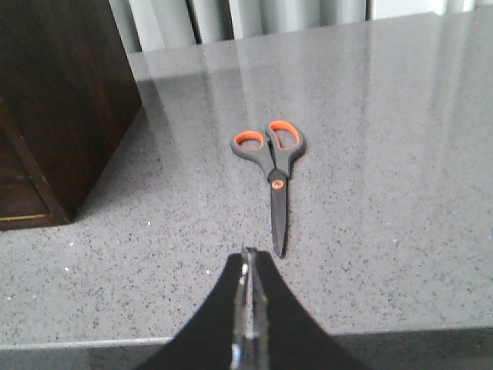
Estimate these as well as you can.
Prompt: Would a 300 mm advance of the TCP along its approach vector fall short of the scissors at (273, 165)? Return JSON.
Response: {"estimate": false}

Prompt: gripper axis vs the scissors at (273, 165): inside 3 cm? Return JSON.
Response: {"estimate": false}

